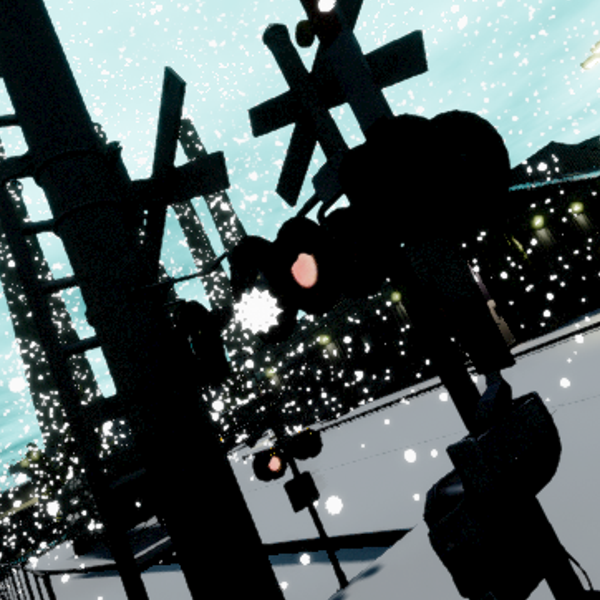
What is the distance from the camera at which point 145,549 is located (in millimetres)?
20900

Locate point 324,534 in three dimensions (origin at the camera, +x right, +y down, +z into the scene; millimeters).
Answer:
(341, 3249, 7808)

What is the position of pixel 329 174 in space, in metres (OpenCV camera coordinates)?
(0.20, -0.89, 3.66)

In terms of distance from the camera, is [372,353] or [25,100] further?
[372,353]

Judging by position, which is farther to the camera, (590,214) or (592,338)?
(590,214)

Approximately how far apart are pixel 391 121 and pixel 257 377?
4876 cm

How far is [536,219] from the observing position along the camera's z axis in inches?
1187

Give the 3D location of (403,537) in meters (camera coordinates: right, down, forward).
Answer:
(1.58, 3.58, 8.46)

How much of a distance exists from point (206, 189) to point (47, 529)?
216 feet

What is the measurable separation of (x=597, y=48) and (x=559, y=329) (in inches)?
510

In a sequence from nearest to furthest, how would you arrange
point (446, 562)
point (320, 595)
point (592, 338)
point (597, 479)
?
point (446, 562) < point (597, 479) < point (320, 595) < point (592, 338)

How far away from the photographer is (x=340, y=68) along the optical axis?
348 centimetres

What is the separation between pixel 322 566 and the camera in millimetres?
10727

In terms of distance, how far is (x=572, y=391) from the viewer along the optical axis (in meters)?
13.5

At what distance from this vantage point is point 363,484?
44.0ft

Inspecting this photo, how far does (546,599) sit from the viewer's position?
5067 millimetres

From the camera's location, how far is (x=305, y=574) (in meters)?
10.7

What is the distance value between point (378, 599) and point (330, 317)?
33554 millimetres

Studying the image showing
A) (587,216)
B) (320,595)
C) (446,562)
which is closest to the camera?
(446,562)

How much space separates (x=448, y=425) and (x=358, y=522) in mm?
7815

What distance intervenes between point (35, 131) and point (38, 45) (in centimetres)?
70

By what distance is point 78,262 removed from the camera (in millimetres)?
3373

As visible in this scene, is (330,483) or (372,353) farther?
(372,353)
